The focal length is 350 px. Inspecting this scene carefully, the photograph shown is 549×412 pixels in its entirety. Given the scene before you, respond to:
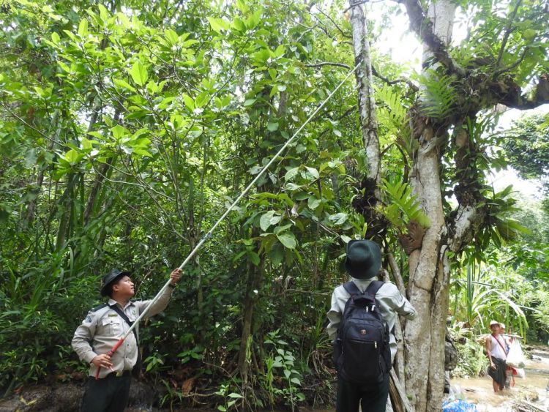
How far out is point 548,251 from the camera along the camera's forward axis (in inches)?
167

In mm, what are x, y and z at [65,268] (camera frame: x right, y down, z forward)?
(-2195, 661, 3633)

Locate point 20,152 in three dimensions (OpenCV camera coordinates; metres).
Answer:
(-2.20, -0.46, 3.01)

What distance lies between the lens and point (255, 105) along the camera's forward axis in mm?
3492

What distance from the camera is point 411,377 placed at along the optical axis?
277 cm

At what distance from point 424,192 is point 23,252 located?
435cm

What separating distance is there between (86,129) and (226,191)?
2.78 m

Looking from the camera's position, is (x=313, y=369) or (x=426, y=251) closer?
(x=426, y=251)

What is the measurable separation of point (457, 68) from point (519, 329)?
7.99 metres

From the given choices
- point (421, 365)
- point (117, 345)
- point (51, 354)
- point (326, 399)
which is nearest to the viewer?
point (117, 345)

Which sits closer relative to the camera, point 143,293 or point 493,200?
point 493,200

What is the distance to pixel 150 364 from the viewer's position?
10.6 ft

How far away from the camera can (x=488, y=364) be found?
6773 millimetres

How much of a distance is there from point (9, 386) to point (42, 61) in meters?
3.48

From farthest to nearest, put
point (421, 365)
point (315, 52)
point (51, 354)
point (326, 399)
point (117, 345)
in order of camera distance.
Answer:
1. point (315, 52)
2. point (326, 399)
3. point (51, 354)
4. point (421, 365)
5. point (117, 345)

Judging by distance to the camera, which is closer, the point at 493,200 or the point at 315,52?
the point at 493,200

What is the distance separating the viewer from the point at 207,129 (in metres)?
3.01

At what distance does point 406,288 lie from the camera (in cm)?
322

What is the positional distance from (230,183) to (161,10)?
254cm

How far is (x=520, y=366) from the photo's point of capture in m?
5.54

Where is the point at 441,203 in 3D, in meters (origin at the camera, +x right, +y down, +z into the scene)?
(1.54, -0.02, 3.19)

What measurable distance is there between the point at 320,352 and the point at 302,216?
7.89 ft

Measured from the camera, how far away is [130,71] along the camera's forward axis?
248 cm
